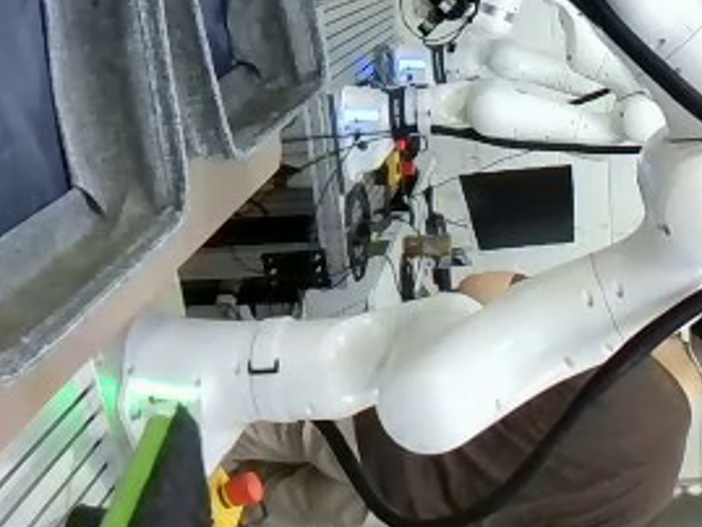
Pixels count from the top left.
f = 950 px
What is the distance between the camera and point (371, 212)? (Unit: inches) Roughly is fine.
That's 92in.
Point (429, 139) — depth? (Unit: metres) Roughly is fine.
Somewhere near 2.71m.
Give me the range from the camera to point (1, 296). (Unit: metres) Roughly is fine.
0.55m.
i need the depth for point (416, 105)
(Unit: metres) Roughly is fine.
Close to 2.07m.
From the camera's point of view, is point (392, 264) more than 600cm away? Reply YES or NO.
NO.
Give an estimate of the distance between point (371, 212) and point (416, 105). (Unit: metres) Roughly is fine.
Somewhere around 0.36m.
